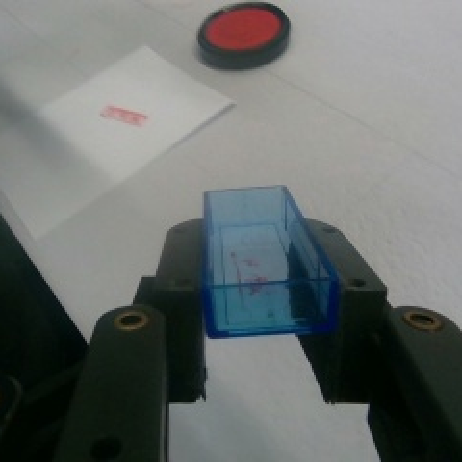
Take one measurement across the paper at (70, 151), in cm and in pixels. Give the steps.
Actual size ≈ 15.0 cm
Opposite edges: (6, 195), (184, 73)
Size in the image = sqrt((184 - 6)^2 + (195 - 73)^2) = 216 px
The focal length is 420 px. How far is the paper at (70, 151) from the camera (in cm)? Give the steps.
Depth = focal length * actual size / size in the image = 420 * 15.0 / 216 = 29.2 cm
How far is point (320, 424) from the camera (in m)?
0.165
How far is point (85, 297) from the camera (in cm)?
21.4
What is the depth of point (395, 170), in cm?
23.0
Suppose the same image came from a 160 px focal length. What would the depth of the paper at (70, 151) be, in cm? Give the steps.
Depth = focal length * actual size / size in the image = 160 * 15.0 / 216 = 11.1 cm
